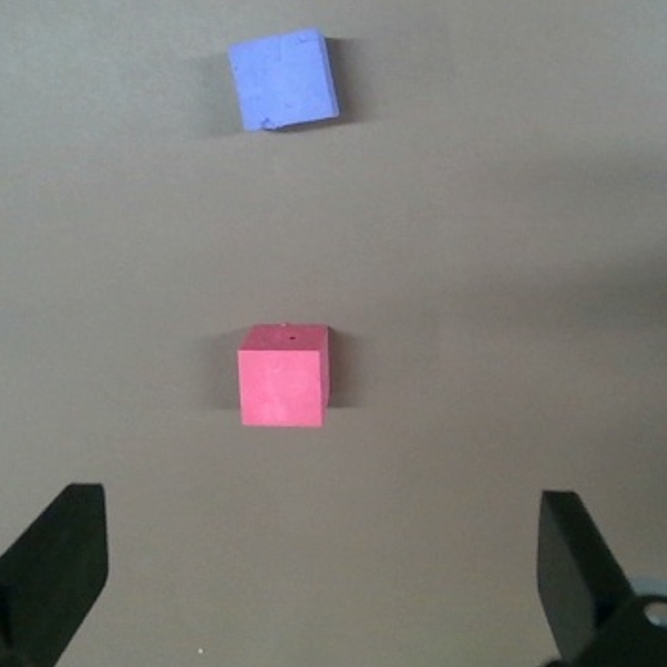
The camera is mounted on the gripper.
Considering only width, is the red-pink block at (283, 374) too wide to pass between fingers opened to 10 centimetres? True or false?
false

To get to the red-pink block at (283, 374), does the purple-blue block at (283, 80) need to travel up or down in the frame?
down

